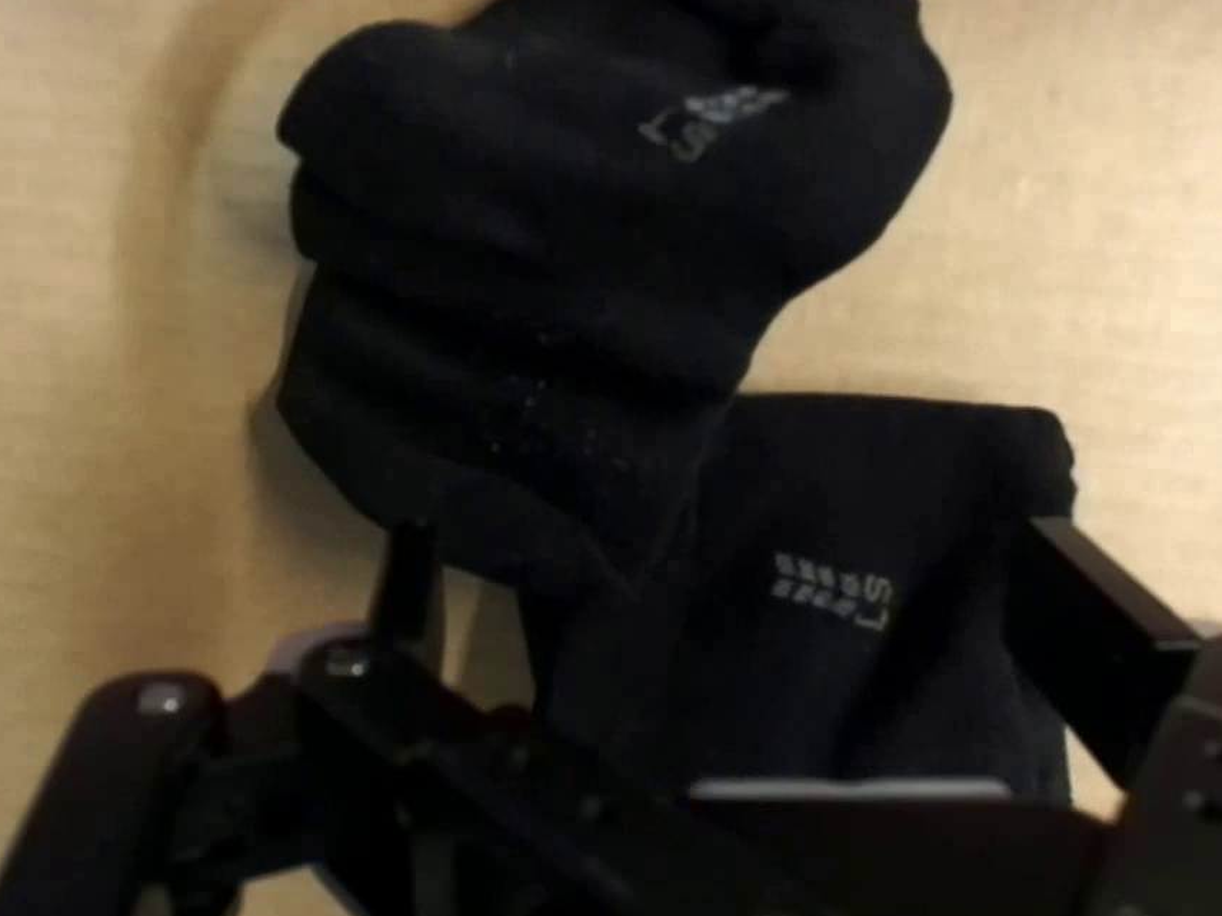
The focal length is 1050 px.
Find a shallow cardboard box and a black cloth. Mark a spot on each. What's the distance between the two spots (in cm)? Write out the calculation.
Shallow cardboard box: at (12, 509), depth: about 20.4 cm
Black cloth: at (603, 162), depth: about 16.1 cm
Difference in the image plane: about 12.6 cm
Depth difference = 20.4 - 16.1 = 4.3 cm
Straight-line distance = sqrt(difference in the image plane^2 + depth difference^2) = sqrt(12.6^2 + 4.3^2) = 13.3 cm
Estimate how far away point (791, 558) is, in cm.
19.5
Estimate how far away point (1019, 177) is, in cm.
19.4
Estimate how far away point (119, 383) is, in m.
0.201
